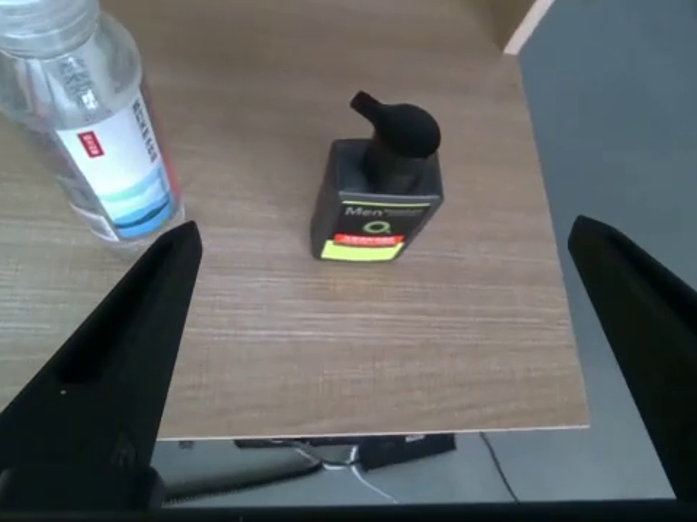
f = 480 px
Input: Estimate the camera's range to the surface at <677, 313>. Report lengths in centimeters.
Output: 8.7 cm
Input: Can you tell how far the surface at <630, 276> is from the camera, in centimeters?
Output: 9.6 cm
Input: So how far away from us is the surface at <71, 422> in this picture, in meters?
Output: 0.067 m
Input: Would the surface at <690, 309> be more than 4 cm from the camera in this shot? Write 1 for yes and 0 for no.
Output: 1
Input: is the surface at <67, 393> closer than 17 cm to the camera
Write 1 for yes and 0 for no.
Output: 1
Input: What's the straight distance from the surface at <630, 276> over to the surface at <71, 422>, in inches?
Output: 4.1 in
